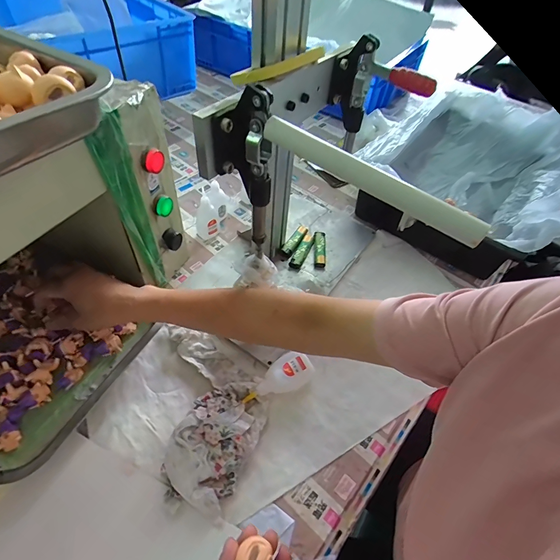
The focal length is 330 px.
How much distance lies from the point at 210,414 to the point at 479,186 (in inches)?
28.14

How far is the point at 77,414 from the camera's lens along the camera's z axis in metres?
0.376

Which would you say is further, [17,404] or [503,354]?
[17,404]

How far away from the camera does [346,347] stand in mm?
343

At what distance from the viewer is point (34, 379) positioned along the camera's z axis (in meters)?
0.398

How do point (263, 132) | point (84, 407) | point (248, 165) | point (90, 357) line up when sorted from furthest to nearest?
point (90, 357)
point (84, 407)
point (248, 165)
point (263, 132)

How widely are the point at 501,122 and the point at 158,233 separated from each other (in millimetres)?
762

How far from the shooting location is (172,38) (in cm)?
65.3

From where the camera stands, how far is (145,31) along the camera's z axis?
0.624 meters

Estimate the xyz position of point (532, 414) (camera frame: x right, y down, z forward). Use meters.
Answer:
(0.162, 0.086, 0.213)

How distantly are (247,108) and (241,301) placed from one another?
196mm

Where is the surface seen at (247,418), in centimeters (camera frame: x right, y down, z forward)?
(-4.1, 17.2, 41.7)

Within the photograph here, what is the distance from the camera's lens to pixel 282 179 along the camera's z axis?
1.573 feet

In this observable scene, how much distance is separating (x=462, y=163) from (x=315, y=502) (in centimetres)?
75.0

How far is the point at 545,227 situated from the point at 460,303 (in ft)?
1.163

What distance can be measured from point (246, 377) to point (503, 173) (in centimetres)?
74.0

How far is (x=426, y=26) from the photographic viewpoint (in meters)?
0.939

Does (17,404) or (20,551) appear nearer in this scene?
(20,551)

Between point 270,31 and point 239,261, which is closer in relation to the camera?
point 270,31

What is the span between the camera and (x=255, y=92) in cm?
27.2

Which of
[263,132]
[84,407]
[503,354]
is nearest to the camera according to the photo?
[503,354]

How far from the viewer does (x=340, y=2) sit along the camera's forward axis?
44.07 inches

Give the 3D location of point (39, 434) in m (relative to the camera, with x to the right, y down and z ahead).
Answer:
(-0.273, 0.175, 0.378)
